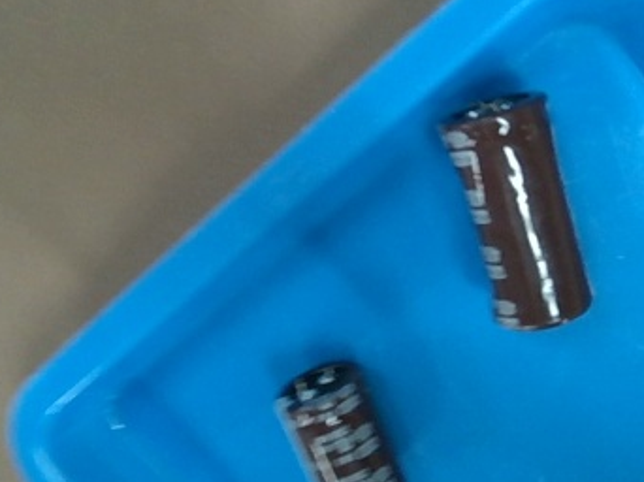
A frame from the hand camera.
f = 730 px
1. If the camera panned right, would the dark cylindrical capacitor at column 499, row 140's distance from the centre of the view grow?
A: no B: yes
A
2. If I push the dark cylindrical capacitor from its left side, will it move away from the centre or toward the centre of the photo?
A: away from the centre B: toward the centre
A
